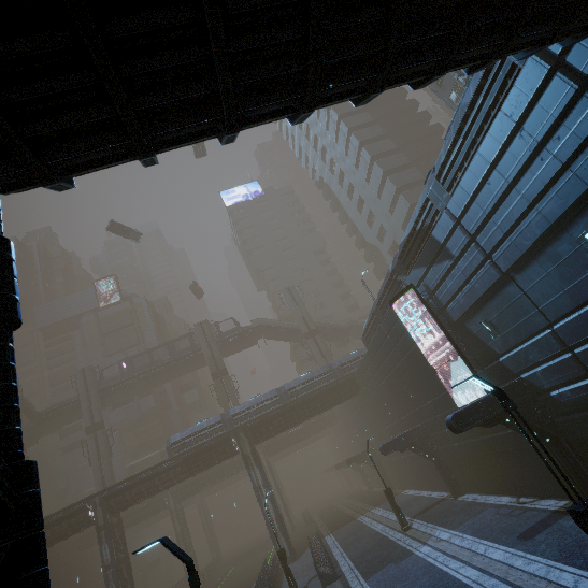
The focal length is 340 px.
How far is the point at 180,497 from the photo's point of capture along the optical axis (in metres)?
47.9

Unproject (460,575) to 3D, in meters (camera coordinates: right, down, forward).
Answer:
(6.21, 10.48, 12.43)

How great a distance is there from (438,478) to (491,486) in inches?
297

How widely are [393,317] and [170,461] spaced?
81.5 ft

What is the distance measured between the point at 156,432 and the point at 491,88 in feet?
201

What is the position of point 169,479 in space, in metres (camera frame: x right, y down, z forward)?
(-11.53, 17.30, 31.89)

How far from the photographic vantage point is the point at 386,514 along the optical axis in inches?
1112

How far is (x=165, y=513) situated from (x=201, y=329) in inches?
1405

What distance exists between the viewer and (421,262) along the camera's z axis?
56.3ft

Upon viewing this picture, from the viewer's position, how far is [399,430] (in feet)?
96.2

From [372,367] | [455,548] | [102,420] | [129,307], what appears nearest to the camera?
[455,548]

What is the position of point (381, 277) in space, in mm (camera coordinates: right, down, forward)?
(13884, -2517, 54267)

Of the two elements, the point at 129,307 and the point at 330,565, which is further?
the point at 129,307

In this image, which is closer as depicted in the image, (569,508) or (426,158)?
(569,508)

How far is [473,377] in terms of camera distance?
810cm

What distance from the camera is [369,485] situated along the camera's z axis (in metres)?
48.6

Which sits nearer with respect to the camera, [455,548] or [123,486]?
[455,548]

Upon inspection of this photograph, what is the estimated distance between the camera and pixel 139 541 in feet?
203

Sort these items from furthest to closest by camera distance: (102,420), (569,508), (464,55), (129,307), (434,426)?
(129,307) > (102,420) > (434,426) > (569,508) > (464,55)

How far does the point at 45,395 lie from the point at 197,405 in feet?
114

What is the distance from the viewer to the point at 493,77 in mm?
10718

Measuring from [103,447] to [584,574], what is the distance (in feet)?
155

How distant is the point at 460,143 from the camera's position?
41.8 feet
